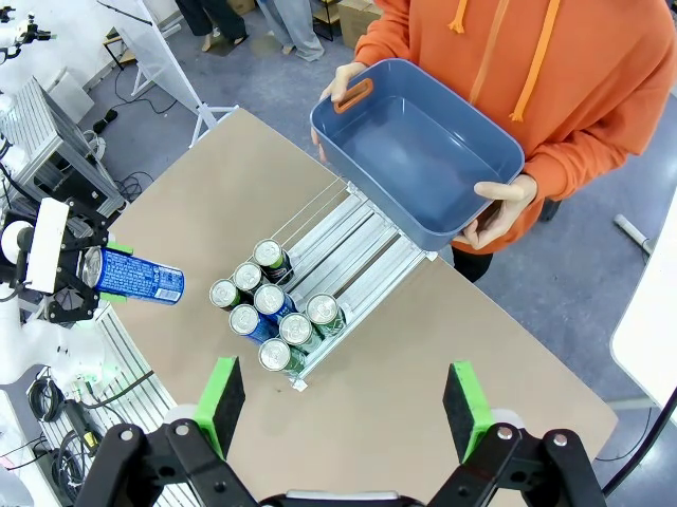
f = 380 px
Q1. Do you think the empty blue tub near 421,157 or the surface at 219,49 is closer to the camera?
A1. the empty blue tub near 421,157

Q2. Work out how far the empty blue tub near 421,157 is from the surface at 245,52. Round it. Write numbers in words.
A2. two hundred thirty-two centimetres

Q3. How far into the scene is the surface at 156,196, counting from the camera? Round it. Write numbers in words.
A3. ninety centimetres

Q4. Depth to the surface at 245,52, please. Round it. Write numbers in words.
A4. two hundred thirty-four centimetres

